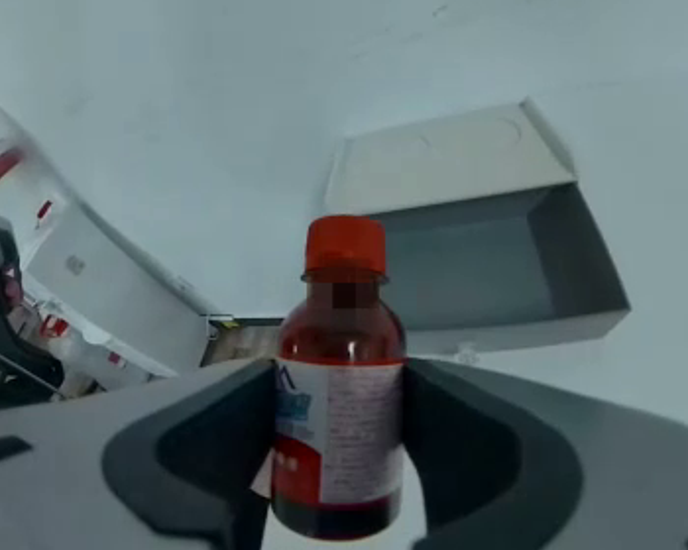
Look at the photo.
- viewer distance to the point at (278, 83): 37 centimetres
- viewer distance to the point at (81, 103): 41 centimetres
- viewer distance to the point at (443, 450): 8 centimetres
